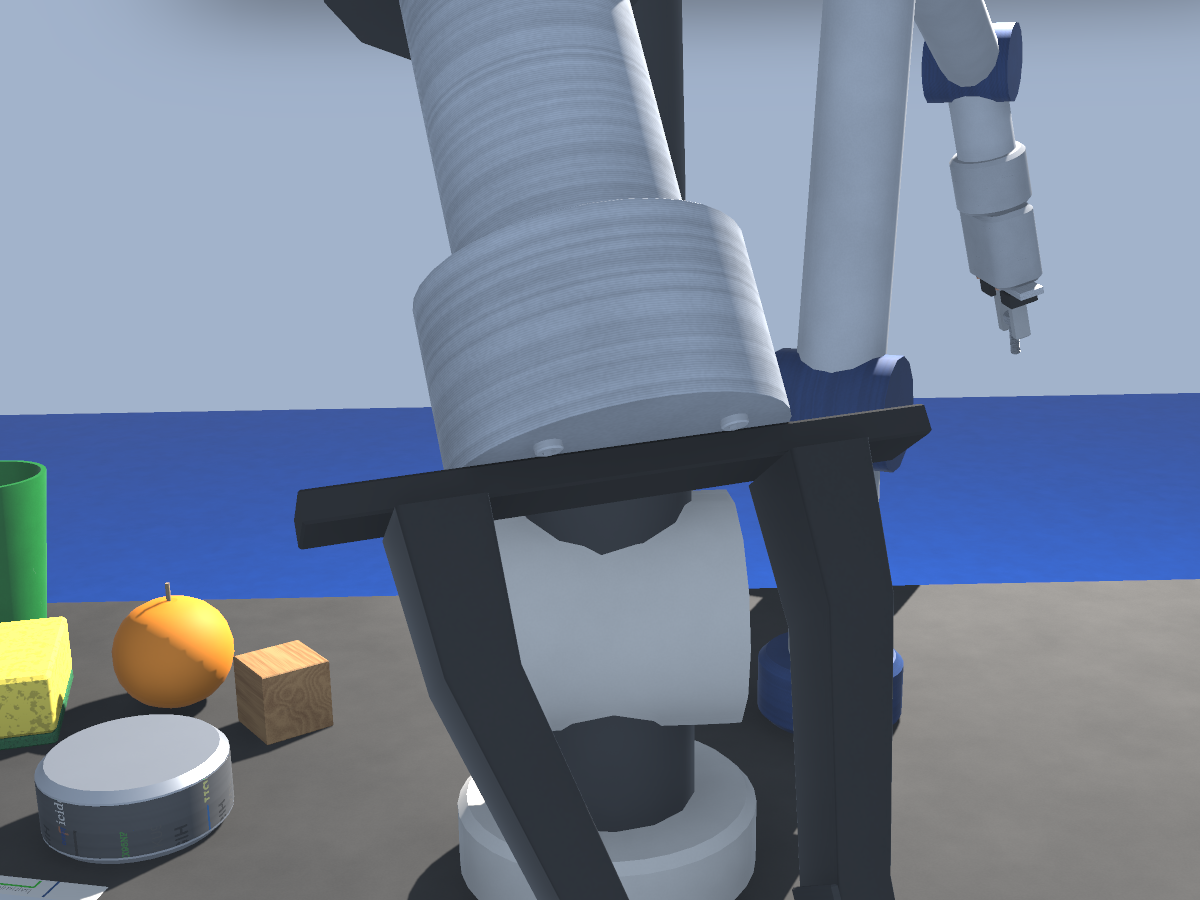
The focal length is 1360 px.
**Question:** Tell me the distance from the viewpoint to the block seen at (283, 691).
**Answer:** 701 millimetres

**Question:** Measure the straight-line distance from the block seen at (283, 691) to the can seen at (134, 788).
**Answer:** 123 millimetres

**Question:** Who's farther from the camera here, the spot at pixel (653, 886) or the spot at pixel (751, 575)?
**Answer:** the spot at pixel (751, 575)

